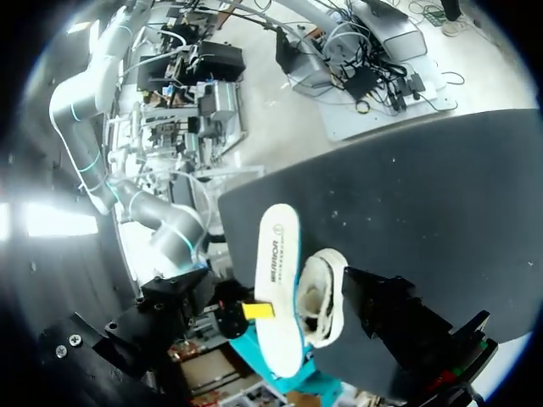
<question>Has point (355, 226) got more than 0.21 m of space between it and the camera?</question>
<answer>Yes</answer>
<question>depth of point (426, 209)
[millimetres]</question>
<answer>182 mm</answer>
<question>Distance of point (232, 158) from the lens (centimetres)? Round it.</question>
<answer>208 cm</answer>
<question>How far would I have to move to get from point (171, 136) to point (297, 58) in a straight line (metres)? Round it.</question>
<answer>3.55 m</answer>
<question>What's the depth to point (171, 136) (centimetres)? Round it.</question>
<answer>321 cm</answer>
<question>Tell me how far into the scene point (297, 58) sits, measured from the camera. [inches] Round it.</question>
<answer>28 in</answer>
